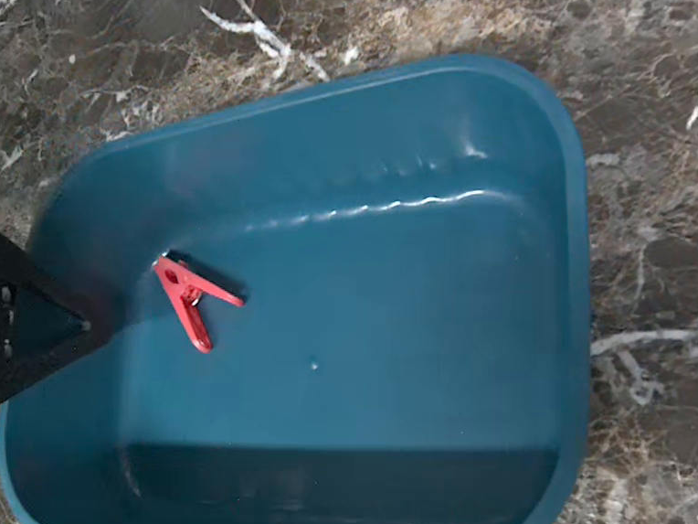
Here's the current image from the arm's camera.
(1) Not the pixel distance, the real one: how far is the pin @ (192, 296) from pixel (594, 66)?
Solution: Around 206 mm.
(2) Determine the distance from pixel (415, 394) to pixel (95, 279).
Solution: Straight line: 171 mm.
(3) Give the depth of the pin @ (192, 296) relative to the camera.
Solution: It's 313 mm away.
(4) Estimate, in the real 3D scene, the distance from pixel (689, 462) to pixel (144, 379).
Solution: Straight line: 252 mm.
